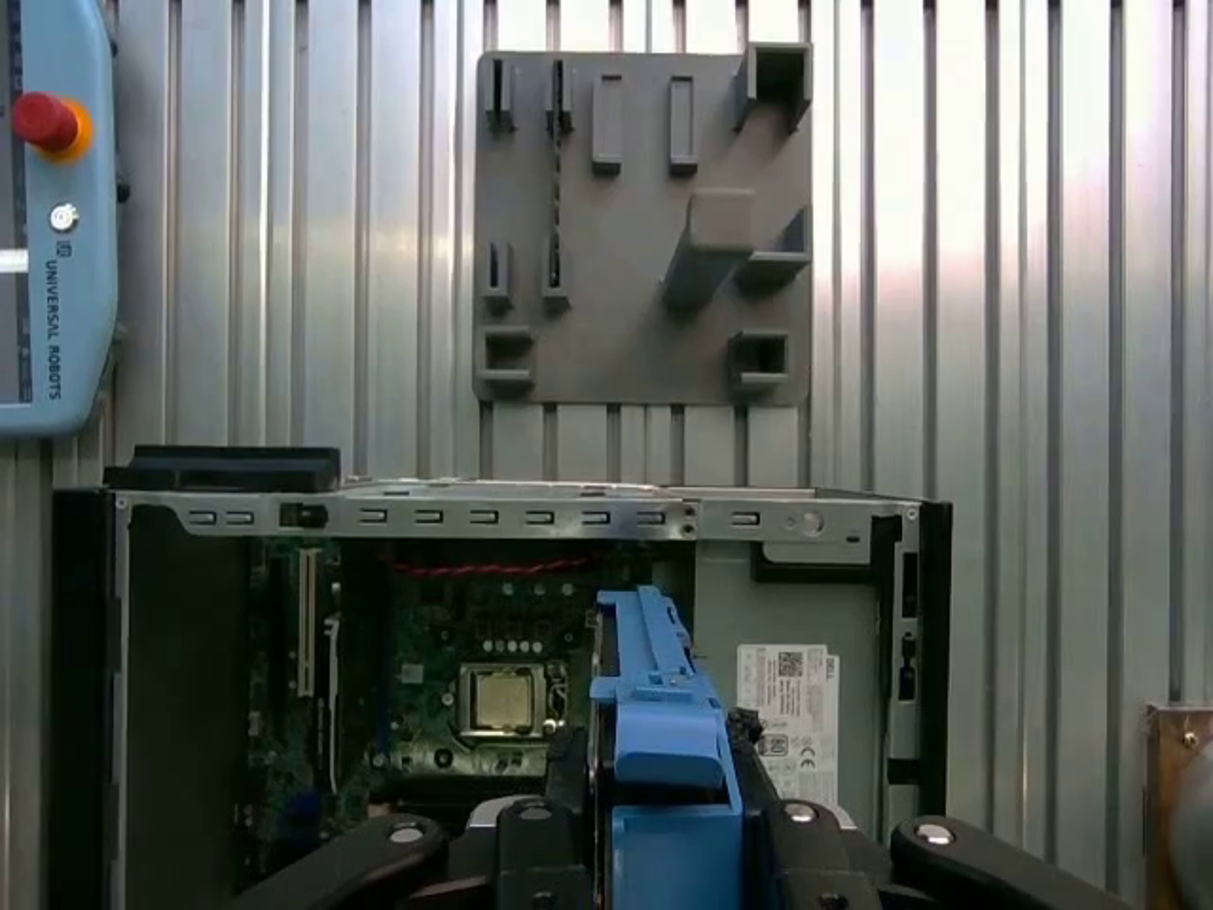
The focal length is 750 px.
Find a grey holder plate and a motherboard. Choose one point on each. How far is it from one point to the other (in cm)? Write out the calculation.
Grey holder plate: at (668, 294), depth ≈ 44.7 cm
Motherboard: at (419, 672), depth ≈ 45.0 cm
Gap across the image ≈ 27.1 cm
Depth gap = 45.0 - 44.7 = 0.3 cm
Total distance = √(gap across the image² + depth gap²) = √(27.1² + 0.3²) = 27.1 cm
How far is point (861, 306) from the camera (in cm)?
47.0
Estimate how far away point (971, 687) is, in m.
0.47
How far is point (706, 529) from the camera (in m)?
0.30
